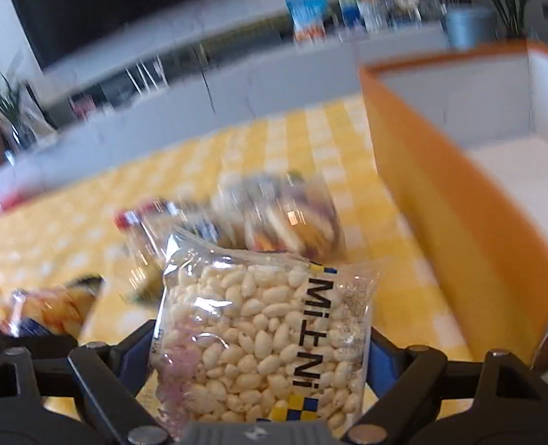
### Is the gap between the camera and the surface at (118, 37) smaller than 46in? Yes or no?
No.

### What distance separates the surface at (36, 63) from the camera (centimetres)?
~171.8cm.

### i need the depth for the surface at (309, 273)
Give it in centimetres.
~12.0cm.

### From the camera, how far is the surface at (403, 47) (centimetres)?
~147.6cm.

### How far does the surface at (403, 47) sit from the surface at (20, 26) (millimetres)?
~2038mm.

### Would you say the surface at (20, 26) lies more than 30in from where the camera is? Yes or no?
Yes.

